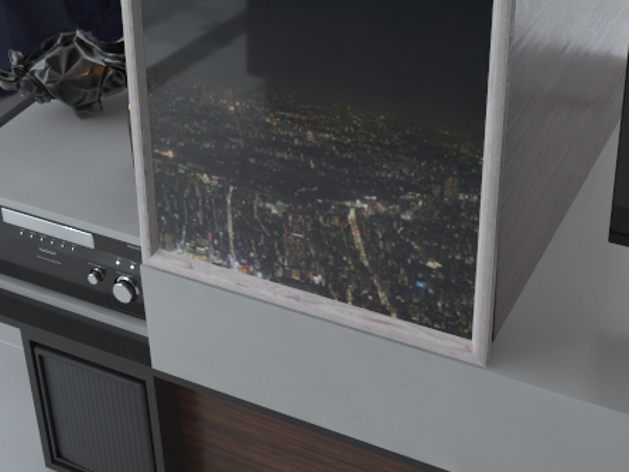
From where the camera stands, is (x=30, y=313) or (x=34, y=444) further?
(x=34, y=444)

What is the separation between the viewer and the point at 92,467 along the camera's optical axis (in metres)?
2.07

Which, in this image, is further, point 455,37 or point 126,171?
point 126,171

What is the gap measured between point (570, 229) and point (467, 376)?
0.33 m

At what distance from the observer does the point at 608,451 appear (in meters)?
1.54

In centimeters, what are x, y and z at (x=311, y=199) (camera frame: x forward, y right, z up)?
(156, 0, 5)

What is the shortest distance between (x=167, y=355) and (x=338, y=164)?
468mm

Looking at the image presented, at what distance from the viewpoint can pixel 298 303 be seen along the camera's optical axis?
1.65m

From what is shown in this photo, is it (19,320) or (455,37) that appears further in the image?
(19,320)

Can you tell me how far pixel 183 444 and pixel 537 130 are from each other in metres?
0.81

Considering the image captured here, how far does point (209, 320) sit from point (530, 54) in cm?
59

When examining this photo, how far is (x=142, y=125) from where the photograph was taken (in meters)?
1.62

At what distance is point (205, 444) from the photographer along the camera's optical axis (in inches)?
78.2

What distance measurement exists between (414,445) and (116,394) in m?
0.50

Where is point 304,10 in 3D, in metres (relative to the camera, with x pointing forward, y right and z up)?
(1.43, -0.01, 0.26)

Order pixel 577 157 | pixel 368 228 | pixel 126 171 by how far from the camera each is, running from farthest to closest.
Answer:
pixel 126 171 > pixel 577 157 > pixel 368 228

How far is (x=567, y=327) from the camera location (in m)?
1.62

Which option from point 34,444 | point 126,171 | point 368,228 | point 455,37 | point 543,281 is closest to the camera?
point 455,37

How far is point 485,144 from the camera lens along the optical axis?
55.4 inches

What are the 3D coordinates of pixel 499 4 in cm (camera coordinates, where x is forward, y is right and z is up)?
(131, 19, 24)

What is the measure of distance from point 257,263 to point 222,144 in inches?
6.8

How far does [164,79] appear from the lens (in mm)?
1577

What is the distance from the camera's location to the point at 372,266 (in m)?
1.57
